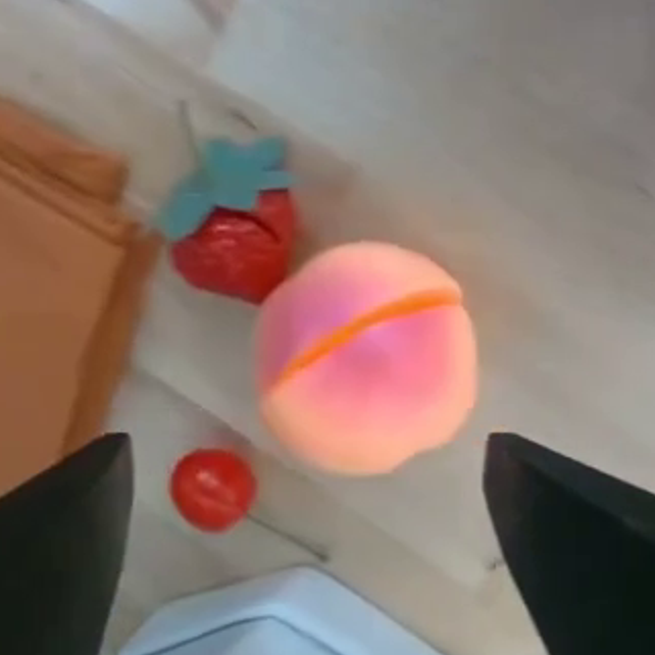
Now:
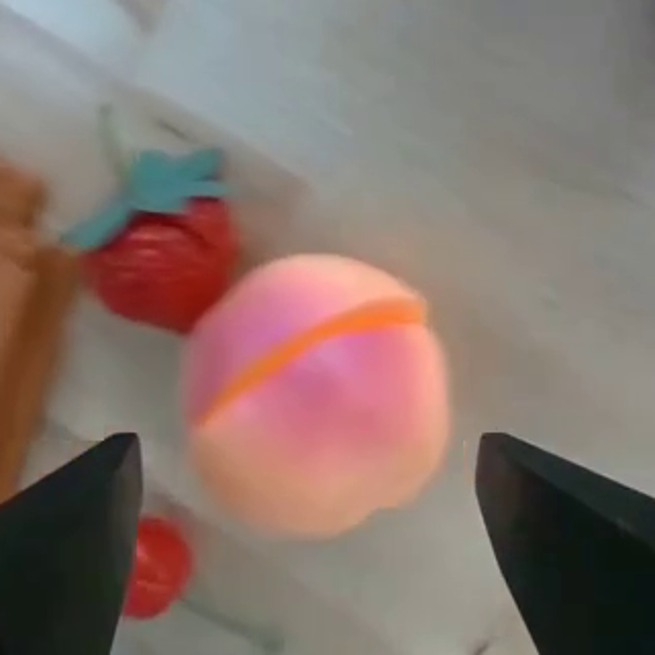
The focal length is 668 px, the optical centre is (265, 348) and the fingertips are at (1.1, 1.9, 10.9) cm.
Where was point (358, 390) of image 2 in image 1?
[402, 365]
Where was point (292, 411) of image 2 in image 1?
[348, 381]
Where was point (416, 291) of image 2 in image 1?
[453, 277]
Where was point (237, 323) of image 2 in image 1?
[302, 304]
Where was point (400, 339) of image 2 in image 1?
[440, 321]
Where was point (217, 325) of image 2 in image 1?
[285, 302]
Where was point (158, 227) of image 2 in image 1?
[234, 220]
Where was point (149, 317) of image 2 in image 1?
[226, 289]
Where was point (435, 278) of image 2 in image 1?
[471, 259]
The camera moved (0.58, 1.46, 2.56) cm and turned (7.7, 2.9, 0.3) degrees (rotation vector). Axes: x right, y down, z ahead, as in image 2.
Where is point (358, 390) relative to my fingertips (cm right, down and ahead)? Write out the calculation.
Same point in image 1: (402, 365)
Lens distortion: small
Corrected for the turn = (402, 365) rotated by (-7.7, -2.9, -0.3) degrees = (369, 454)
Shift in y = 454 - 390 = 64 px
Pixels from centre = 454 - 348 = 106 px
Depth = (focal length × move down - pixels from centre × move ahead) / shift = (668 × 1.46 - 106 × 2.56) / 64 = (975.28 - 271.36) / 64 = 703.92 / 64 = 11.0 cm
Right of the camera = (x - centre x) × depth / focal length = (358 - 265) × 11.0 / 668 = 1.5 cm
Down from the camera = (y - centre y) × depth / focal length = (390 - 348) × 11.0 / 668 = 0.7 cm
From the fingertips = (right, down, depth) - fingertips = (1.5, 0.7, 11.0) - (1.1, 1.9, 10.9) = (0.4, -1.2, 0.1) cm
Between the fingers? maybe
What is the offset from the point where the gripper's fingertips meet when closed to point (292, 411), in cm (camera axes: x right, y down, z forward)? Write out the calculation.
Same point in image 1: (348, 381)
Lens distortion: small
Corrected for the turn = (348, 381) rotated by (-7.7, -2.9, -0.3) degrees = (315, 471)
Shift in y = 471 - 411 = 60 px
Pixels from centre = 471 - 348 = 123 px
Depth = (focal length × move down - pixels from centre × move ahead) / shift = (668 × 1.46 - 123 × 2.56) / 60 = (975.28 - 314.88) / 60 = 660.4 / 60 = 11.0 cm
Right of the camera = (x - centre x) × depth / focal length = (292 - 265) × 11.0 / 668 = 0.4 cm
Down from the camera = (y - centre y) × depth / focal length = (411 - 348) × 11.0 / 668 = 1.0 cm
From the fingertips = (right, down, depth) - fingertips = (0.4, 1.0, 11.0) - (1.1, 1.9, 10.9) = (-0.7, -0.9, 0.1) cm
Between the fingers? yes
